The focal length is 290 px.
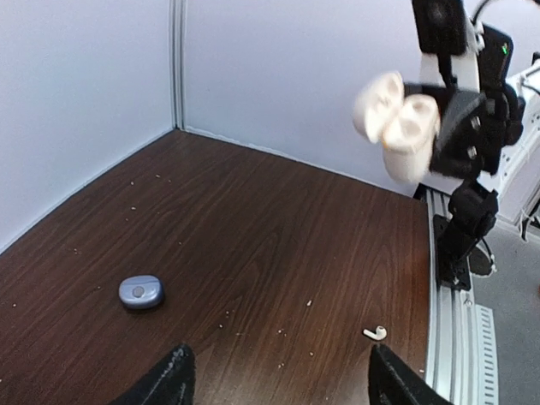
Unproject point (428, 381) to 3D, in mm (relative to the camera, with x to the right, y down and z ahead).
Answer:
(204, 230, 283)

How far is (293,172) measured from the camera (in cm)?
65.0

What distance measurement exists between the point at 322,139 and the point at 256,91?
0.209 metres

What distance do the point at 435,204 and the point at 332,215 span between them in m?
0.277

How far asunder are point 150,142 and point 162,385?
74.7cm

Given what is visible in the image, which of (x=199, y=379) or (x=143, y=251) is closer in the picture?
(x=199, y=379)

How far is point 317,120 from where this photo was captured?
68.4cm

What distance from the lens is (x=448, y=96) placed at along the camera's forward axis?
0.169 meters

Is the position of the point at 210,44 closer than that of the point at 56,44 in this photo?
No

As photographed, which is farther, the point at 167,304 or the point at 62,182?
the point at 62,182

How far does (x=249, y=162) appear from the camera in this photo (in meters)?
0.666

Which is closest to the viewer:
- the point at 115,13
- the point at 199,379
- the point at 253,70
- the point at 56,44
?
the point at 199,379

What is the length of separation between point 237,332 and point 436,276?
1.119 feet

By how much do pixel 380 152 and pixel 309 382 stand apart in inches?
21.51

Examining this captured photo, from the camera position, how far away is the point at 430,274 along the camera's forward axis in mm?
432

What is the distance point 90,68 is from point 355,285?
662 millimetres

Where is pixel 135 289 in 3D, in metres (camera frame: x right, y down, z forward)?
(-0.176, 0.112, 0.338)

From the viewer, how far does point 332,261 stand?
44.5 cm

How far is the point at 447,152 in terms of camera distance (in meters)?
0.132

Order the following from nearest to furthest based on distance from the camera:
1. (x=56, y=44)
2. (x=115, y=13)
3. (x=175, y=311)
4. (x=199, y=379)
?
(x=199, y=379), (x=175, y=311), (x=56, y=44), (x=115, y=13)

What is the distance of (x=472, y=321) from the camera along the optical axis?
0.351 meters

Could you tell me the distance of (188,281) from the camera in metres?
0.392

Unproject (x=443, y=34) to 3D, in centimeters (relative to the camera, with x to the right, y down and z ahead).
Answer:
(11.5, -11.3, 14.6)
